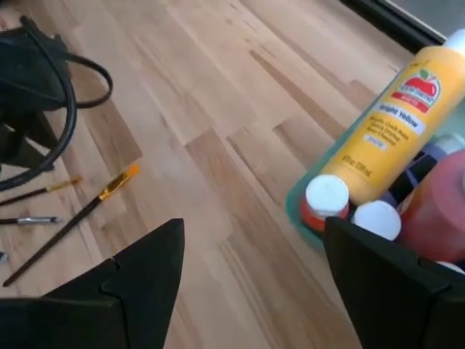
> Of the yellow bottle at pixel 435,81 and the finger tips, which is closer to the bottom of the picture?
The finger tips are nearer the bottom of the picture than the yellow bottle at pixel 435,81.
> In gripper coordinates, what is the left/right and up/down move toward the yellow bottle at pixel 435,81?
To line the gripper up with the yellow bottle at pixel 435,81 in its own frame, it should move 14.1 cm to the right and 3.9 cm up.
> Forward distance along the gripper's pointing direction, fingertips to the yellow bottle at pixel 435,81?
14.4 cm along the approach axis.
